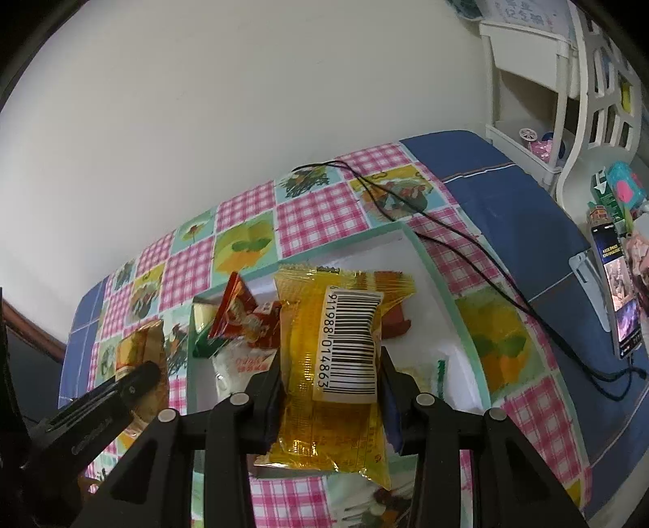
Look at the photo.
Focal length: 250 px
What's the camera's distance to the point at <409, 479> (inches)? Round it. 6 in
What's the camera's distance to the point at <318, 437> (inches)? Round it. 3 in
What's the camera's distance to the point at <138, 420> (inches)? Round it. 5 in
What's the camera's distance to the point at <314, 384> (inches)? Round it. 3 in
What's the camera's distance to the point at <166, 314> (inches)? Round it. 14 in
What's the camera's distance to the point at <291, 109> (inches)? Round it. 15 in
